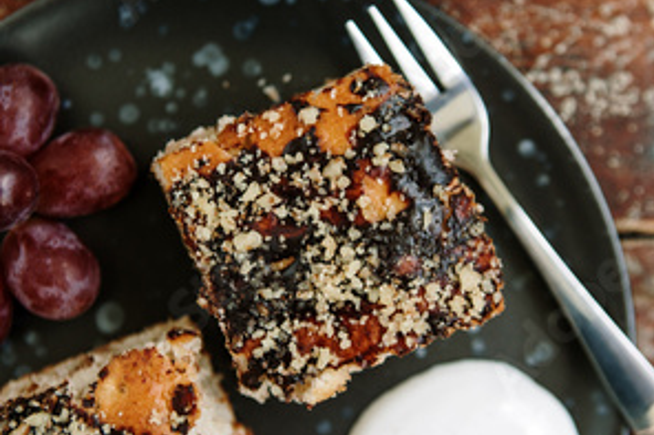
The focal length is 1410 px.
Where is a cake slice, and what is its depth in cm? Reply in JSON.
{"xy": [330, 235], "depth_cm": 35.8}
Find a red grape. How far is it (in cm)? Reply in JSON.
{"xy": [82, 173], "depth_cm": 38.1}
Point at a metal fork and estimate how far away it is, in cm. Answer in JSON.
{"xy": [573, 296], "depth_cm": 38.8}
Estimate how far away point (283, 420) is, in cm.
39.7
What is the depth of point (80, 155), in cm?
38.2
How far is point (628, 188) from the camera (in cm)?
41.2
